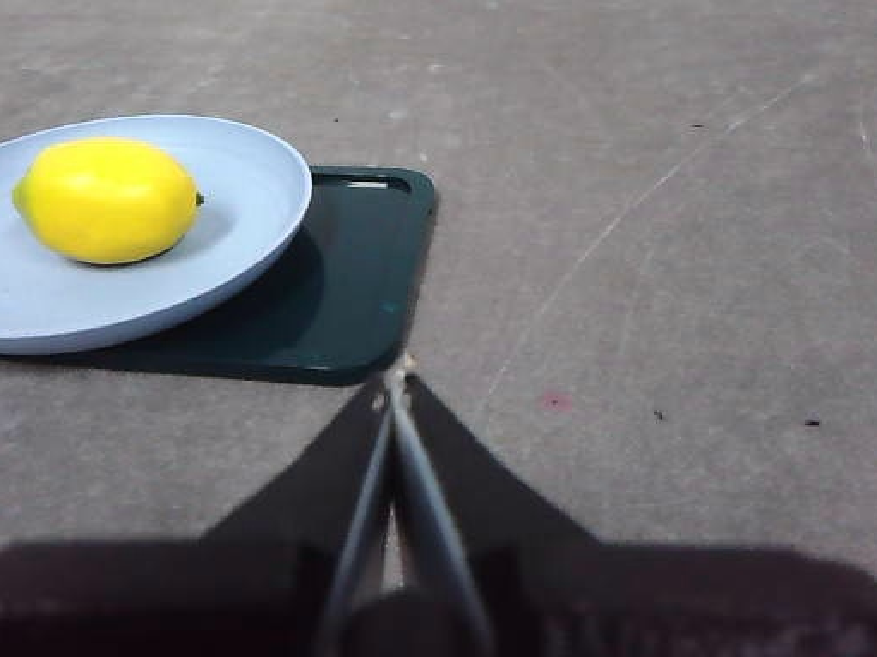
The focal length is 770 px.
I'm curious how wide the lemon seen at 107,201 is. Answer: 56 mm.
